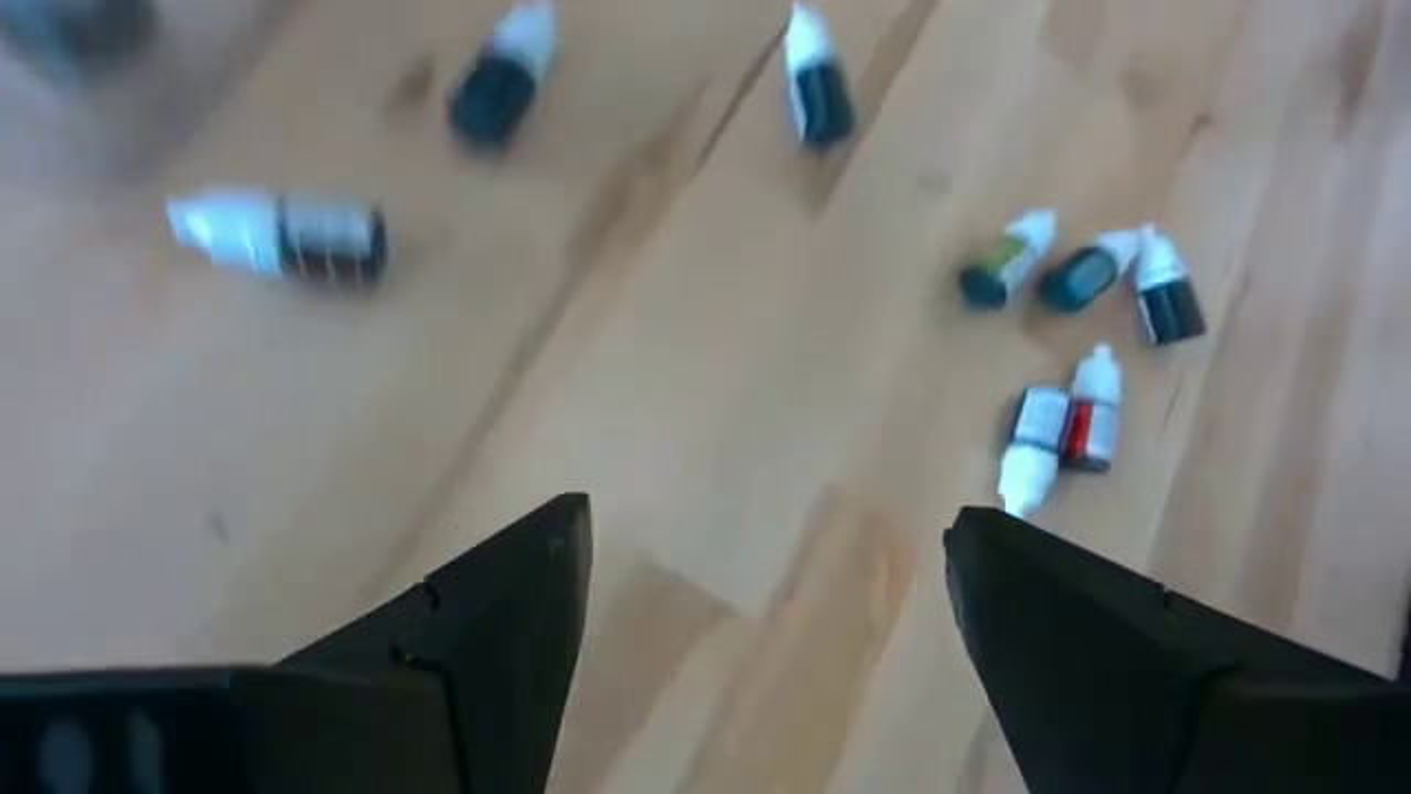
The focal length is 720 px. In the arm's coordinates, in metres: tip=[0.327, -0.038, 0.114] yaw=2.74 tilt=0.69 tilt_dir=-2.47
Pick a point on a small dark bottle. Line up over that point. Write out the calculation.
Small dark bottle: at (492, 100)
Spot straight below the gripper: (612, 555)
Offset right in the picture ≈ -0.044 m
Offset up in the picture ≈ 0.126 m
Picture right, in the arm's axes = (cos(yaw), sin(yaw)) = (cos(2.74), sin(2.74)) = (-0.920, 0.391)
Picture up, in the arm's axes = (-sin(yaw), cos(yaw)) = (-0.391, -0.920)
Move = offset right · picture right + offset up · picture up = -0.044 · (-0.920, 0.391) + 0.126 · (-0.391, -0.920) = (-0.009, -0.133) m
Target = tip + move = (0.327, -0.038) + (-0.009, -0.133) = (0.318, -0.171) m
Length of the move = √((-0.009)² + (-0.133)²) = 0.133 m
Lined up before moving (within 0.02 m)? 0.133 ≥ 0.02, so no
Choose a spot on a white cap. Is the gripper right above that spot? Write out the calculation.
White cap: at (1099, 371)
Spot straight below the gripper: (612, 555)
Offset right in the picture ≈ 0.172 m
Offset up in the picture ≈ 0.066 m
Picture right, in the arm's axes = (cos(yaw), sin(yaw)) = (cos(2.74), sin(2.74)) = (-0.920, 0.391)
Picture up, in the arm's axes = (-sin(yaw), cos(yaw)) = (-0.391, -0.920)
Move = offset right · picture right + offset up · picture up = 0.172 · (-0.920, 0.391) + 0.066 · (-0.391, -0.920) = (-0.184, 0.007) m
Target = tip + move = (0.327, -0.038) + (-0.184, 0.007) = (0.143, -0.031) m
Length of the move = √((-0.184)² + 0.007²) = 0.184 m
Lined up (within 0.02 m)? 0.184 ≥ 0.02, so no
